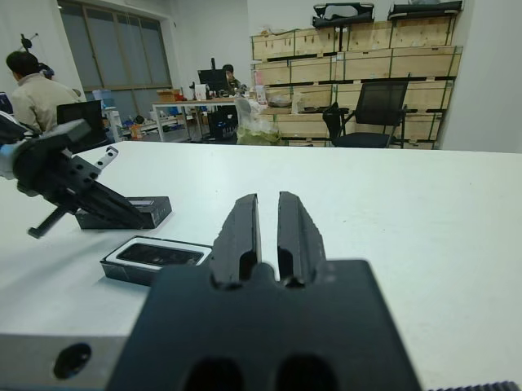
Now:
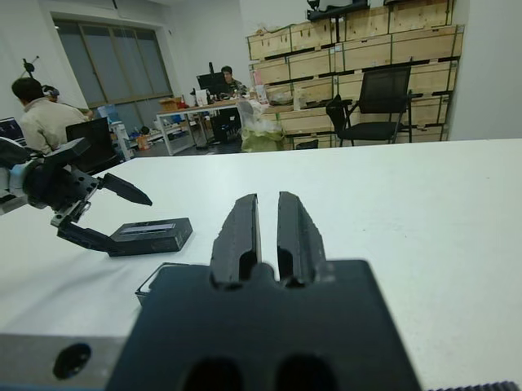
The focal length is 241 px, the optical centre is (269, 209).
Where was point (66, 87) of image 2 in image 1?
[62, 68]
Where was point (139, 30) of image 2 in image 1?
[144, 19]
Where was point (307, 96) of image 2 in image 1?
[306, 101]
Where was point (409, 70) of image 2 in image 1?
[406, 85]
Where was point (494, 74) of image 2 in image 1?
[487, 96]
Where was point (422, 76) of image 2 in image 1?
[418, 93]
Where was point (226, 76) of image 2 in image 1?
[227, 74]
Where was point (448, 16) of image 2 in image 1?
[448, 37]
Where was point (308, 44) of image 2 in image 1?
[311, 50]
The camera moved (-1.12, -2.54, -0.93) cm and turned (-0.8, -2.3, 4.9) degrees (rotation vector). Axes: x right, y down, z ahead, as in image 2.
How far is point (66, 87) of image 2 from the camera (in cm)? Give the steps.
Match in image 1: (62, 68)
Lens distortion: small
Without the rotation = (62, 68) rotated by (0.8, 2.3, -4.9) degrees = (66, 86)
Parallax in y = 86 − 87 = -1 px, too small to triangulate
Depth by eye ≈ 326.3 cm
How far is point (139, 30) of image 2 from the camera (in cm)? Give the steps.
Match in image 1: (144, 19)
Lens distortion: small
Without the rotation = (144, 19) rotated by (0.8, 2.3, -4.9) degrees = (139, 28)
Parallax in y = 28 − 30 = -2 px, too small to triangulate
Depth by eye ≈ 451.2 cm
